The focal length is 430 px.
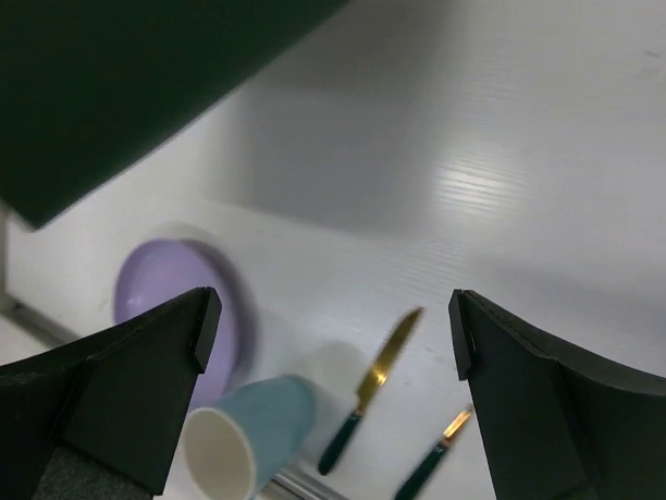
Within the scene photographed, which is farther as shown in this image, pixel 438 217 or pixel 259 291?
pixel 259 291

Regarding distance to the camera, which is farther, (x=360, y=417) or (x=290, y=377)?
(x=290, y=377)

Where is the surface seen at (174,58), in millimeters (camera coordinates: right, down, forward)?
(-60, -73, 163)

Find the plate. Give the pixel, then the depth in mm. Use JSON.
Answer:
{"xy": [156, 291], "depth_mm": 522}

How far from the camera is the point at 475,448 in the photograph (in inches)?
13.28

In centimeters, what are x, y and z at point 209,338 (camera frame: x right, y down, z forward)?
(-4.2, 3.0, 14.9)

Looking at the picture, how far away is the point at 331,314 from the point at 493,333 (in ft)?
0.951

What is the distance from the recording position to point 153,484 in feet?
0.363

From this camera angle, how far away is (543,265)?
29.7 centimetres

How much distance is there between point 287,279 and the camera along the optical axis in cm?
41.7

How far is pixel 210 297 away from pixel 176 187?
1.202 ft

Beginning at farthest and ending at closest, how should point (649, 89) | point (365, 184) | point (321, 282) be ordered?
point (321, 282), point (365, 184), point (649, 89)

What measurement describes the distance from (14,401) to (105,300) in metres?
0.578

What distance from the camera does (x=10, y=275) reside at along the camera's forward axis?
71.8cm

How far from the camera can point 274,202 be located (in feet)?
1.362

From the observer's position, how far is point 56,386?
0.075m

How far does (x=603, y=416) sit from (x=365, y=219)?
0.309m

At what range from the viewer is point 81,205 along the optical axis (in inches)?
23.20
